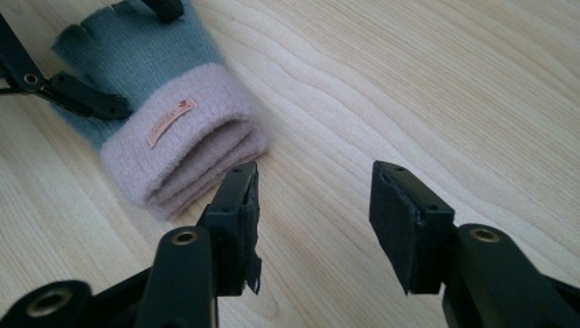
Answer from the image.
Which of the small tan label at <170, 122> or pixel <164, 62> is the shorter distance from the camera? the small tan label at <170, 122>
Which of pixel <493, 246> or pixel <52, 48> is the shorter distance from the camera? pixel <493, 246>
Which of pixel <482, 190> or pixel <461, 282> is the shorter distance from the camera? pixel <461, 282>
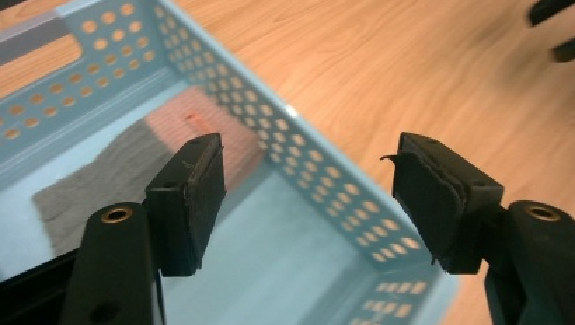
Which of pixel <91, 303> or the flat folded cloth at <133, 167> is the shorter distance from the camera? pixel <91, 303>
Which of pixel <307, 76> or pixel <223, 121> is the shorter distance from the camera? pixel <223, 121>
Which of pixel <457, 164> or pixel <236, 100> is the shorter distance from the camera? pixel <457, 164>
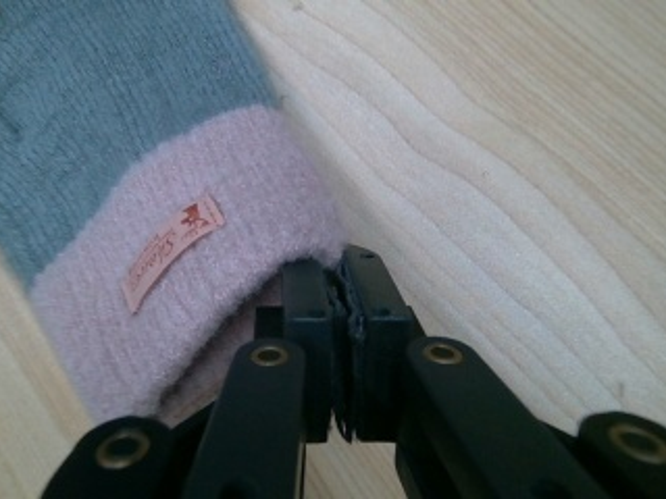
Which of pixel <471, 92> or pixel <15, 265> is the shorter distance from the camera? pixel <15, 265>
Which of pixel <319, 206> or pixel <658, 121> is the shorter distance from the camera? pixel <319, 206>
